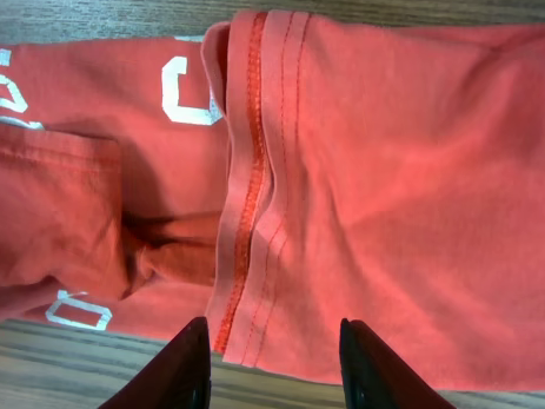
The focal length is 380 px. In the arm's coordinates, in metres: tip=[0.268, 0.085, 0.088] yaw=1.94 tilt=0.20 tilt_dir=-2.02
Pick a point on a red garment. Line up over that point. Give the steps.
Red garment: pixel (437, 180)
Where the gripper would land: (308, 225)
Offset right in the picture ≈ 0.053 m
Offset up in the picture ≈ 0.023 m
Picture right, in the arm's axes = (cos(yaw), sin(yaw)) = (cos(1.94), sin(1.94)) = (-0.361, 0.933)
Picture up, in the arm's axes = (-sin(yaw), cos(yaw)) = (-0.933, -0.361)
Move = offset right × picture right + offset up × picture up = 0.053 × (-0.361, 0.933) + 0.023 × (-0.933, -0.361) = (-0.041, 0.041) m
Goal = tip + move = (0.268, 0.085) + (-0.041, 0.041) = (0.227, 0.126) m
Distance to move = √((-0.041)² + 0.041²) = 0.058 m
Lined up before moving (within 0.02 m)? 0.058 ≥ 0.02, so no
